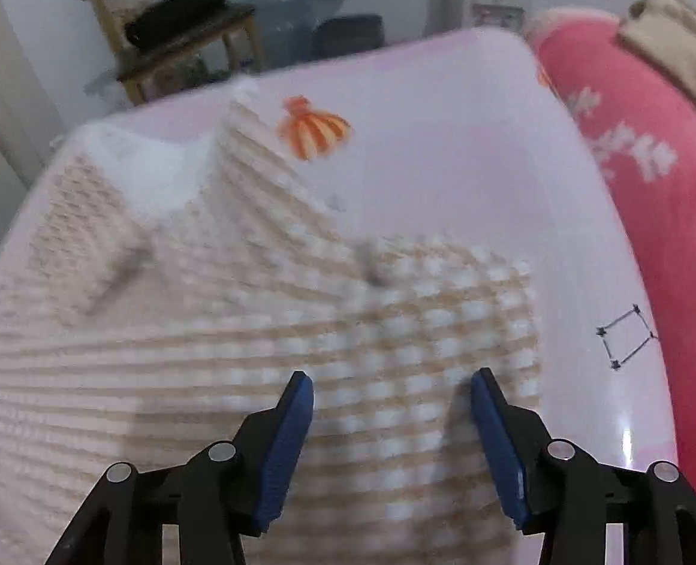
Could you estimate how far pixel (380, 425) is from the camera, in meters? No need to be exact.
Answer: Pixel (380, 425) sits about 0.12m away.
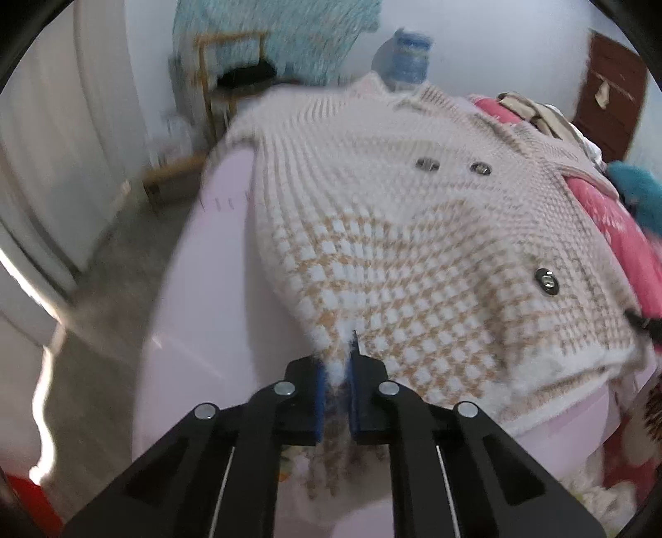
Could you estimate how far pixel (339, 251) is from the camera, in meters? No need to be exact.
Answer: Pixel (339, 251) sits about 0.13m away.
